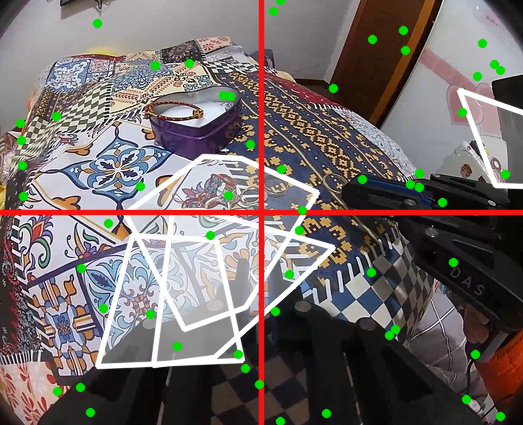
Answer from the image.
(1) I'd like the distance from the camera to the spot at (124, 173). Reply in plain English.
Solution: The depth of the spot at (124, 173) is 16.2 centimeters.
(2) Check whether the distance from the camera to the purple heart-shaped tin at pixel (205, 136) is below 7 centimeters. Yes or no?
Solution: No.
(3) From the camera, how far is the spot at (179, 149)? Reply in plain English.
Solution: The z-distance from the camera to the spot at (179, 149) is 17.8 centimeters.
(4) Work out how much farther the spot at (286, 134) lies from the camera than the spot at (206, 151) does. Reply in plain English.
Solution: The spot at (286, 134) sits deeper in the scene than the spot at (206, 151), by 3.6 centimeters.
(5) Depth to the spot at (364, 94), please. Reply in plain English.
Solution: The camera's distance to the spot at (364, 94) comes out to 151.8 centimeters.
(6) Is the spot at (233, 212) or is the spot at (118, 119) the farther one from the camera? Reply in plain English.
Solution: Seen from the camera, of the spot at (233, 212) and the spot at (118, 119) the further one is the spot at (118, 119).
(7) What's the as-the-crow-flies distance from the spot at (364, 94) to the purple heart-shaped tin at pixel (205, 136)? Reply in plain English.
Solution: The straight-line distance between the spot at (364, 94) and the purple heart-shaped tin at pixel (205, 136) is 195.5 centimeters.
